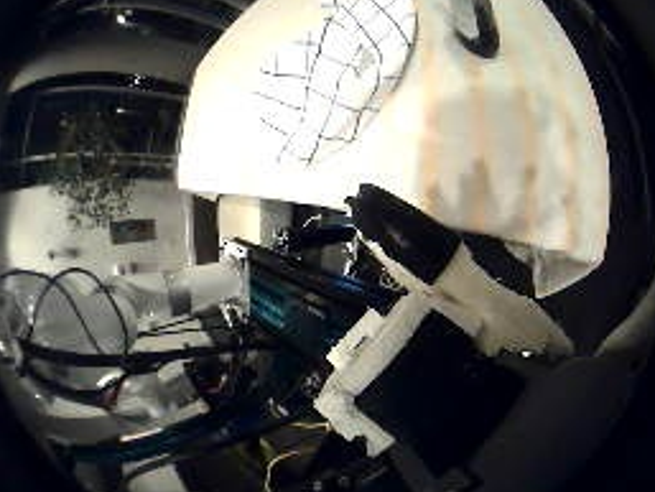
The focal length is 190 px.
depth to the point at (172,202):
246.0cm.
the point at (161,274) camera range:
31.3cm.
farther of the point at (370,136) and the point at (151,233):
The point at (151,233).
the point at (159,286) distance from viewpoint:
28.4cm.
direct distance the point at (421,110)–the point at (276,166):
31.9cm.
